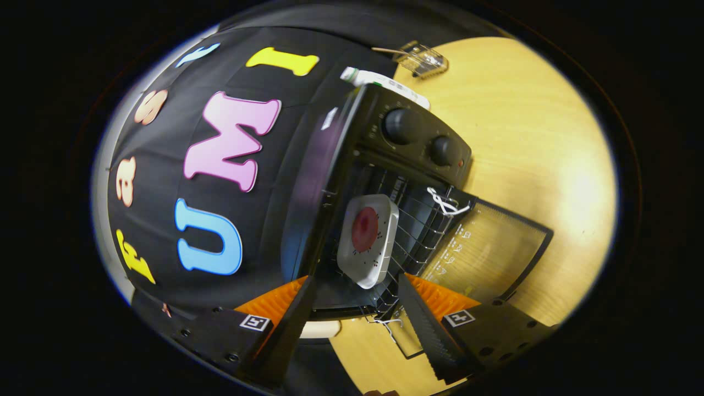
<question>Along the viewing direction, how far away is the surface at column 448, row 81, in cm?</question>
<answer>about 25.7 cm</answer>
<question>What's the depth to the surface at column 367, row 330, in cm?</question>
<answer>about 31.5 cm</answer>
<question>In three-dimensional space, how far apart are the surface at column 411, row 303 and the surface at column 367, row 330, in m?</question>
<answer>about 0.329 m</answer>
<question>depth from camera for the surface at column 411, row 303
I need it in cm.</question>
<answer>about 10.3 cm</answer>
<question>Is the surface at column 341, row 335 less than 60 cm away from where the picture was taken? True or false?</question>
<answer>true</answer>
